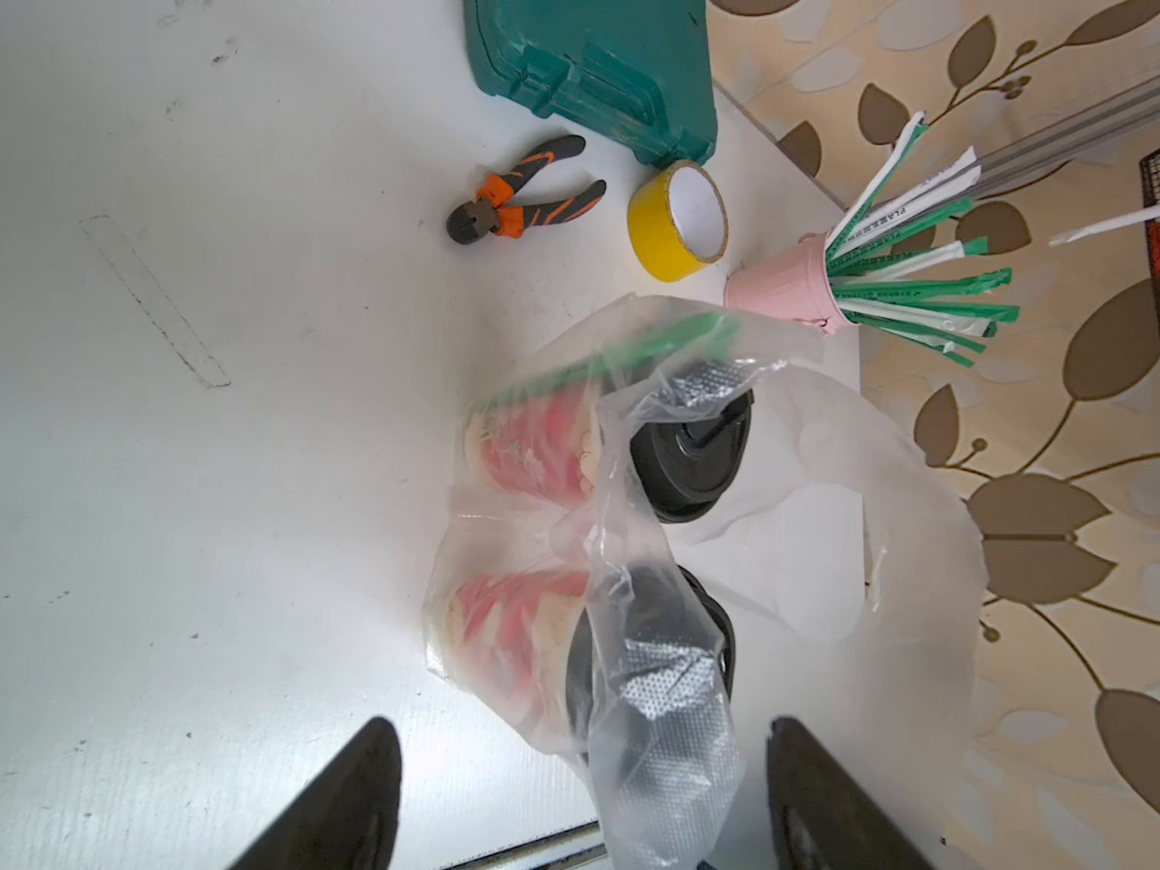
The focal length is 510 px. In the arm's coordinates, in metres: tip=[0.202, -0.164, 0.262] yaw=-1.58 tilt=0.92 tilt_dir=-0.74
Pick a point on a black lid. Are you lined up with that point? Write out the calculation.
Black lid: at (687, 455)
Going straight down, the gripper lands at: (287, 615)
Error right in the picture ≈ 0.119 m
Error up in the picture ≈ 0.072 m
Picture right, in the arm's axes = (cos(yaw), sin(yaw)) = (cos(-1.58), sin(-1.58)) = (-0.009, -1.000)
Picture up, in the arm's axes = (-sin(yaw), cos(yaw)) = (1.000, -0.009)
Move = error right × picture right + error up × picture up = 0.119 × (-0.009, -1.000) + 0.072 × (1.000, -0.009) = (0.071, -0.120) m
Goal = tip + move = (0.202, -0.164) + (0.071, -0.120) = (0.273, -0.284) m
Distance to move = √(0.071² + (-0.120)²) = 0.139 m
Lined up (within 0.02 m)? 0.139 ≥ 0.02, so no
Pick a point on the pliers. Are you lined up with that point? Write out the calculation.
Pliers: at (484, 214)
Going straight down, the gripper lands at: (287, 615)
Error right in the picture ≈ 0.099 m
Error up in the picture ≈ 0.255 m
Picture right, in the arm's axes = (cos(yaw), sin(yaw)) = (cos(-1.58), sin(-1.58)) = (-0.009, -1.000)
Picture up, in the arm's axes = (-sin(yaw), cos(yaw)) = (1.000, -0.009)
Move = error right × picture right + error up × picture up = 0.099 × (-0.009, -1.000) + 0.255 × (1.000, -0.009) = (0.254, -0.101) m
Goal = tip + move = (0.202, -0.164) + (0.254, -0.101) = (0.456, -0.265) m
Distance to move = √(0.254² + (-0.101)²) = 0.273 m
Lined up (within 0.02 m)? 0.273 ≥ 0.02, so no
